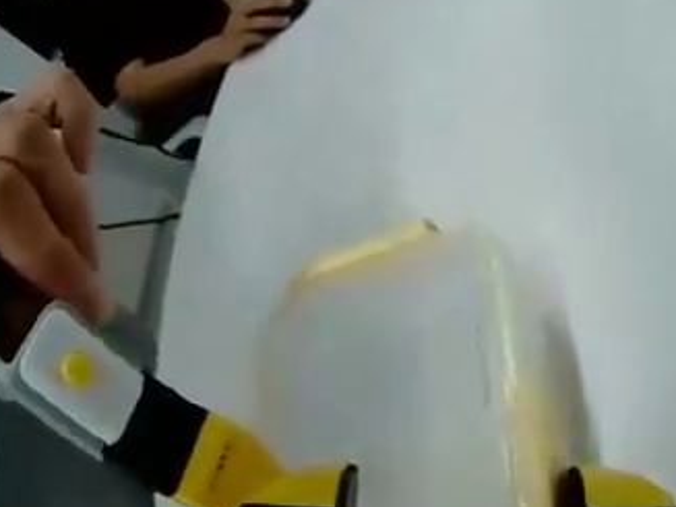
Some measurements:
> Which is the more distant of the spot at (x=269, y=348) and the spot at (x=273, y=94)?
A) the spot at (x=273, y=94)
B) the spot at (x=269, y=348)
A) the spot at (x=273, y=94)
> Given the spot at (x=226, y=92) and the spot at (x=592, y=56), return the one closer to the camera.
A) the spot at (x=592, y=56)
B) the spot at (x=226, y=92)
A) the spot at (x=592, y=56)
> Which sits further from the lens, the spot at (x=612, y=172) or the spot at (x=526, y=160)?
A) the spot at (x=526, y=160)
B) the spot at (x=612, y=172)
A) the spot at (x=526, y=160)
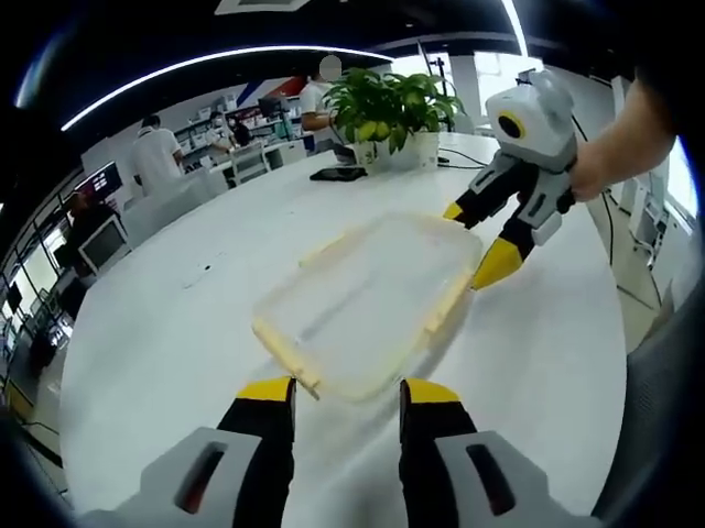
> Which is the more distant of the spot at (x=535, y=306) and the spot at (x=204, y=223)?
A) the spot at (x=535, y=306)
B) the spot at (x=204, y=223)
B) the spot at (x=204, y=223)
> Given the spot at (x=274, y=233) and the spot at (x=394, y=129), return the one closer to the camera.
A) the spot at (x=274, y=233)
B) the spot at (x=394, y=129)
A) the spot at (x=274, y=233)
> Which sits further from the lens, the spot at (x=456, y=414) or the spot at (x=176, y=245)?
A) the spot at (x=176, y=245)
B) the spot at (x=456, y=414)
A) the spot at (x=176, y=245)
